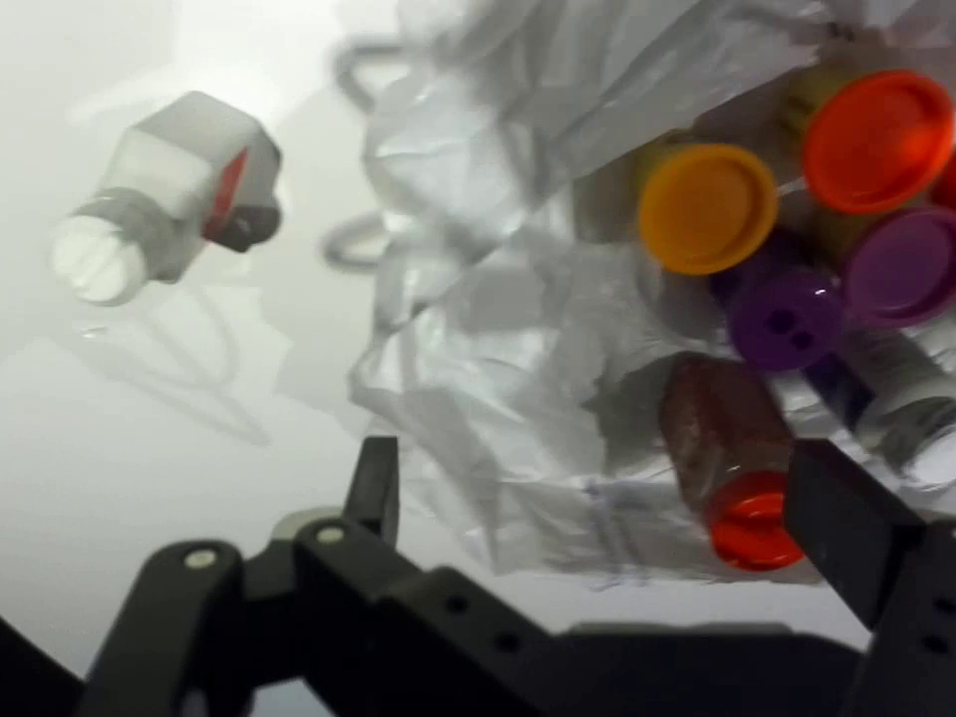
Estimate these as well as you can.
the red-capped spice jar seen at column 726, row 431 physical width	0.052 m
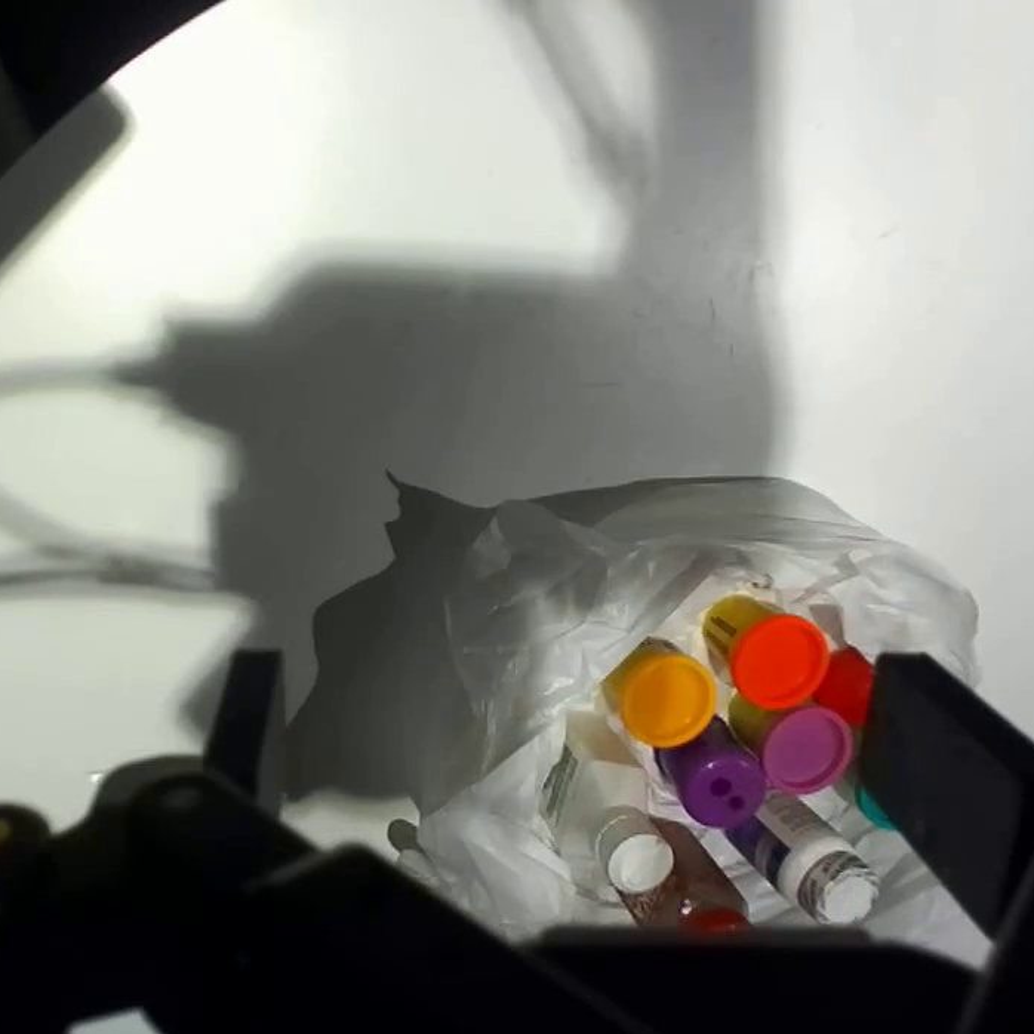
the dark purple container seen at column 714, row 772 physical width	0.047 m
